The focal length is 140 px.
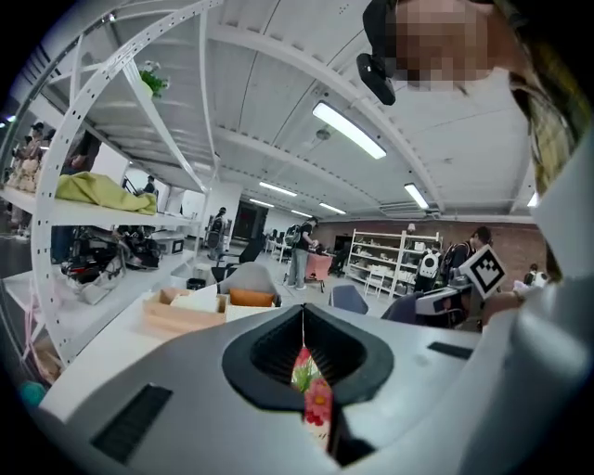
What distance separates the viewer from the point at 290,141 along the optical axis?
2466 millimetres

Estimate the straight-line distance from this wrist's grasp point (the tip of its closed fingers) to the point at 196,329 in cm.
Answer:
37.5

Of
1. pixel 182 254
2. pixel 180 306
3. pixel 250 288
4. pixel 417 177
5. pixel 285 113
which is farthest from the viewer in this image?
pixel 417 177

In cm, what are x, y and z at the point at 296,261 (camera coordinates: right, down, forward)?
(-6.2, 52.4, 305.1)

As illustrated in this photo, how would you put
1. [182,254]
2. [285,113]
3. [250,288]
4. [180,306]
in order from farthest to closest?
[285,113] → [182,254] → [250,288] → [180,306]

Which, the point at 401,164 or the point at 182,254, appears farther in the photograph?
the point at 401,164

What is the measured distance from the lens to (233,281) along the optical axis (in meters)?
1.06

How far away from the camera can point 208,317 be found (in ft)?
0.96

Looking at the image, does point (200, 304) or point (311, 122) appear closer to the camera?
point (200, 304)

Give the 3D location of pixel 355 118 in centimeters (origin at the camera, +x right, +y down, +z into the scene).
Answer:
(81.1, -171.4, 157.2)

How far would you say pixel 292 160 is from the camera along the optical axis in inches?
115.82

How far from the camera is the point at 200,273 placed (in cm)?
173.2

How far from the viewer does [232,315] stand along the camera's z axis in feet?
1.43

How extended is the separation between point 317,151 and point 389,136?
1.47 metres

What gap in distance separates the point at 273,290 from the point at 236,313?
66.8 cm

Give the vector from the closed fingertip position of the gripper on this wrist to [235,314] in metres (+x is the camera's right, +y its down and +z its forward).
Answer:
(-0.241, 0.230, 0.337)

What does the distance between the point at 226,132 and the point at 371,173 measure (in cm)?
325.5

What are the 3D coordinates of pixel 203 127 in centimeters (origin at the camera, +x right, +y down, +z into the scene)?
(-84.2, -97.0, 90.2)

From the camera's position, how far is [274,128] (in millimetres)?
2166

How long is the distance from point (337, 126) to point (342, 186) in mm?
2294

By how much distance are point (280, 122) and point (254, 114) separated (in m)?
0.47

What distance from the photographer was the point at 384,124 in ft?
4.40

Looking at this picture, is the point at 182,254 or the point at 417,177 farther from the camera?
the point at 417,177

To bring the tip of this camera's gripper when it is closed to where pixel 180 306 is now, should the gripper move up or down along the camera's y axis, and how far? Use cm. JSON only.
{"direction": "down", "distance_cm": 12.5}

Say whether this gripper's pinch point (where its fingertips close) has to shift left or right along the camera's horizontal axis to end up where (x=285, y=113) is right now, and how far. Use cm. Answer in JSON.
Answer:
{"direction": "left", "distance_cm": 22.8}

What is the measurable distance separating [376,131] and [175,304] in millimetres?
2734

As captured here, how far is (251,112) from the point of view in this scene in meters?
1.81
